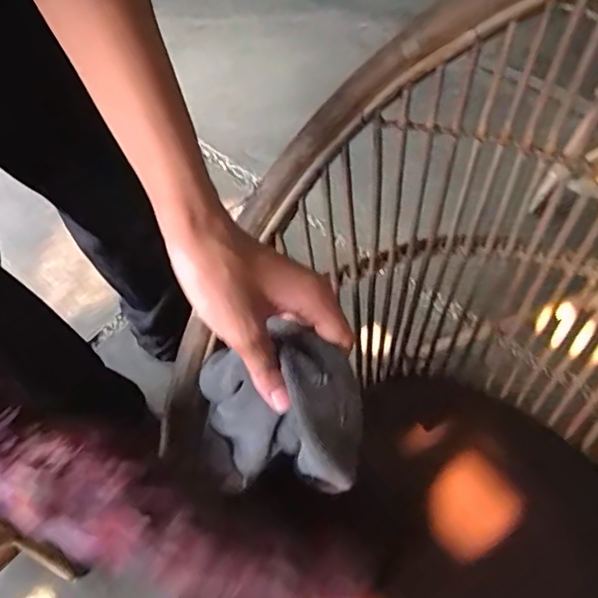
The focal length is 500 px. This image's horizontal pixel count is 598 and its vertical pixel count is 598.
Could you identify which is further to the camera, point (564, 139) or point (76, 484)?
point (564, 139)

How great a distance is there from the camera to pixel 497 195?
44.2 cm

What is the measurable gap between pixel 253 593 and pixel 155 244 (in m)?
0.392

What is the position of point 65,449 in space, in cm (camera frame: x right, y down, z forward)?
(-16.9, 10.9, 36.0)

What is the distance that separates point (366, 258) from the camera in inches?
18.86

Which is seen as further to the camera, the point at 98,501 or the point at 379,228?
the point at 379,228

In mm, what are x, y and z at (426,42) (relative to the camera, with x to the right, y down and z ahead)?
(91, -183, 354)

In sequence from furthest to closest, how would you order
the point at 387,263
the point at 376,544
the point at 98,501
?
the point at 387,263
the point at 376,544
the point at 98,501

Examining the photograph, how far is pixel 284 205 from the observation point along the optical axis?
431mm

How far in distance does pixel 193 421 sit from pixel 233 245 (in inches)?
9.37

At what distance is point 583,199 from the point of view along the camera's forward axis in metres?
0.417

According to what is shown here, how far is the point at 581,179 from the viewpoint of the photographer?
40.8 centimetres

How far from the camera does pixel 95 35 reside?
262mm

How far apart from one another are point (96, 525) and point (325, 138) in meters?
0.338

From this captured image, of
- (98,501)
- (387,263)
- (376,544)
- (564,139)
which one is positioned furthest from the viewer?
(387,263)

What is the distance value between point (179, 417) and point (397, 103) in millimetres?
334

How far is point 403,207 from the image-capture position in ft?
1.485

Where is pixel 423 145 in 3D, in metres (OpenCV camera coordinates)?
(0.104, -0.129, 0.415)

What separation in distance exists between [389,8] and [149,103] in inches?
63.98

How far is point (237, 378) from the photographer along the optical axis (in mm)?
345

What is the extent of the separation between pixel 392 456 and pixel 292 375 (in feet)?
0.722

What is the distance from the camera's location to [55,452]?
35.8 centimetres

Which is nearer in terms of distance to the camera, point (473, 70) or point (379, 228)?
point (473, 70)
